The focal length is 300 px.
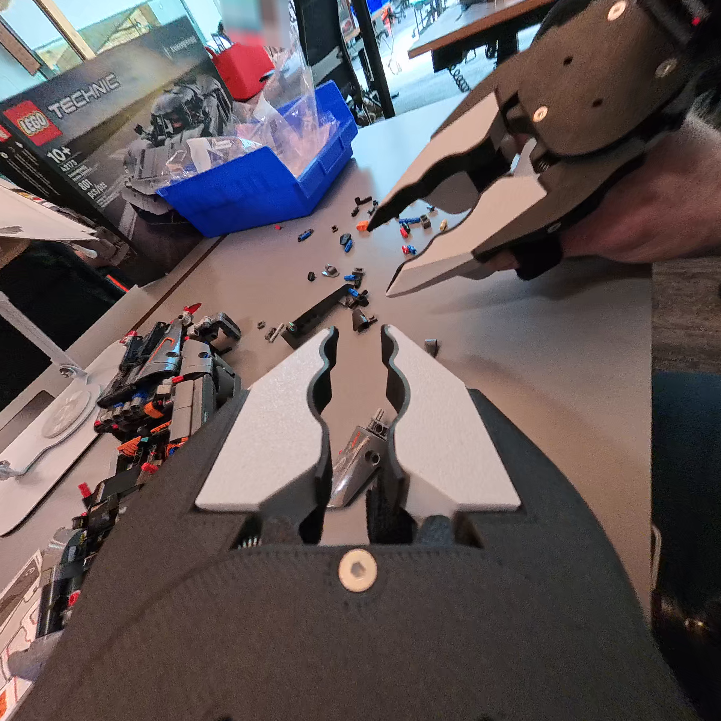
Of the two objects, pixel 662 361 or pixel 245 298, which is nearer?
pixel 245 298

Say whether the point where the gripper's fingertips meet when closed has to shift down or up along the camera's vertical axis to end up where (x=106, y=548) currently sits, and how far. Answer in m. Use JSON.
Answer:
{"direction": "down", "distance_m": 0.050}

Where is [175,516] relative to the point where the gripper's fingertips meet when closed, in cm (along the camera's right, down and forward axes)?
(-3.7, 4.7, -9.1)

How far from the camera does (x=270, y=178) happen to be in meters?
0.418

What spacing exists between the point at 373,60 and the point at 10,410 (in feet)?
5.273

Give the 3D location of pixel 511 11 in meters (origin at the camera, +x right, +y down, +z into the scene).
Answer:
(0.530, -1.224, 1.061)

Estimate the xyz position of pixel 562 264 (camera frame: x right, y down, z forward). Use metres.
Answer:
(0.148, -0.070, 0.222)

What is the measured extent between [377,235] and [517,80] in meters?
0.200

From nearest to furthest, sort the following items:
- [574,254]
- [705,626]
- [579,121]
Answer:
[705,626]
[579,121]
[574,254]

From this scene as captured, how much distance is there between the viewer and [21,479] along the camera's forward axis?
32.7 cm

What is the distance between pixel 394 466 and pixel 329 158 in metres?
0.514

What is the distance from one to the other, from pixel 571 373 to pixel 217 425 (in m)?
0.185

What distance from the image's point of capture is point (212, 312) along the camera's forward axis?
15.61 inches

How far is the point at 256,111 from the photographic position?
0.534m

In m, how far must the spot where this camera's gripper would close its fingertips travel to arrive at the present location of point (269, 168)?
0.369

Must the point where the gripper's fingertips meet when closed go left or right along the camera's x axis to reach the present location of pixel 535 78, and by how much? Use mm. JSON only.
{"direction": "right", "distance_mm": 85}

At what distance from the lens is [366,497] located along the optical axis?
17.4 cm

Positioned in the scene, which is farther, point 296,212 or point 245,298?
point 296,212

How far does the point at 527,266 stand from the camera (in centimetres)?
17.5

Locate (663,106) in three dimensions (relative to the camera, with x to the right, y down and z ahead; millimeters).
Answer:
(117, -98, 117)

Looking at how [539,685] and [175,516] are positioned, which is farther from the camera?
[175,516]

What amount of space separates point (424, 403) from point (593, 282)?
0.626 feet

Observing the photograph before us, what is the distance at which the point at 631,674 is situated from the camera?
0.137ft

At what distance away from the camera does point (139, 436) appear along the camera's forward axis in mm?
239

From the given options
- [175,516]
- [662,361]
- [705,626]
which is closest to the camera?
[175,516]

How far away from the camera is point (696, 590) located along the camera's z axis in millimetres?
111

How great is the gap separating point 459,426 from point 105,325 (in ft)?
2.125
